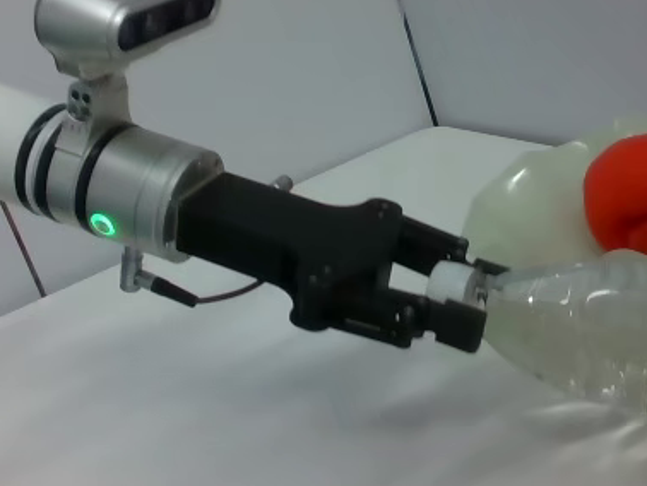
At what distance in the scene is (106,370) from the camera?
712mm

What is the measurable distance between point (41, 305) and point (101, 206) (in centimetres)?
44.4

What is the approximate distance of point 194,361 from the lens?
0.682 metres

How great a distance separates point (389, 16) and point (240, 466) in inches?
22.33

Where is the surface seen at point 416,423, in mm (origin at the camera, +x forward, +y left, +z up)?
(524, -47, -90)

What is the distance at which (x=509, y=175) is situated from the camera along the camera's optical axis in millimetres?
647

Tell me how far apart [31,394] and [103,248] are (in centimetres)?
23.9

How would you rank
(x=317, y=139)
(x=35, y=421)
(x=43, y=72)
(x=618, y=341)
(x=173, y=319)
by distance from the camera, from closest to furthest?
(x=618, y=341) < (x=35, y=421) < (x=173, y=319) < (x=43, y=72) < (x=317, y=139)

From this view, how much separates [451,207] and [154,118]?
0.958ft

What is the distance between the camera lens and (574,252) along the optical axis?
0.615m

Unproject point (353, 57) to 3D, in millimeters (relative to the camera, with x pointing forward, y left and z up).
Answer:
(984, -29, 178)

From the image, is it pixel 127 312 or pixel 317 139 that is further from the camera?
pixel 317 139

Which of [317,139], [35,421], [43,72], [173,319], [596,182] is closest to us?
[596,182]

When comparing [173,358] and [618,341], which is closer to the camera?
[618,341]

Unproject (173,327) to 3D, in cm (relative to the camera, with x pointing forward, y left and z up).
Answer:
(74.7, 10.7, -6.0)

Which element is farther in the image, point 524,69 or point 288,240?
point 524,69

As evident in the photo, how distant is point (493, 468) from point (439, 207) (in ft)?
1.174

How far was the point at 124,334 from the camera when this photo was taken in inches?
30.04

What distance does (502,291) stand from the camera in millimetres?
442

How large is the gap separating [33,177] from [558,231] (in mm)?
313

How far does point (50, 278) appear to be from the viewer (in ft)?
3.022

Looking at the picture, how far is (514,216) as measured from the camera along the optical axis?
24.59 inches

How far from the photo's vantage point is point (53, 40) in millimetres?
434
